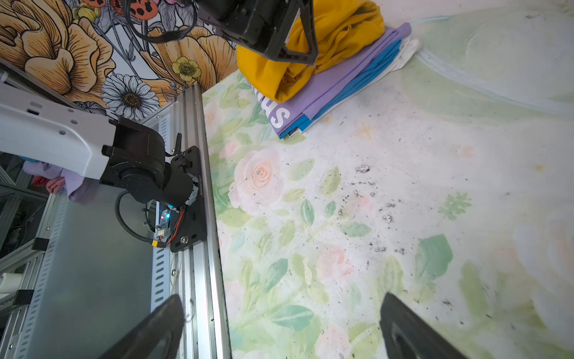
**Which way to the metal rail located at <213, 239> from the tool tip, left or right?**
left

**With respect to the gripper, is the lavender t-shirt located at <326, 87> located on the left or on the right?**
right

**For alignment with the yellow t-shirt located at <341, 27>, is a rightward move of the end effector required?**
yep

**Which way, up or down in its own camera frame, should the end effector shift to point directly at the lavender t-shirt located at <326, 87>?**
up

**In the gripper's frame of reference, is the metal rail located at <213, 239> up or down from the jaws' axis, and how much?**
12.9 cm down

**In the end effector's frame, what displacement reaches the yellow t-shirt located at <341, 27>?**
9.1 cm right / 15.2 cm up / 29.2 cm forward

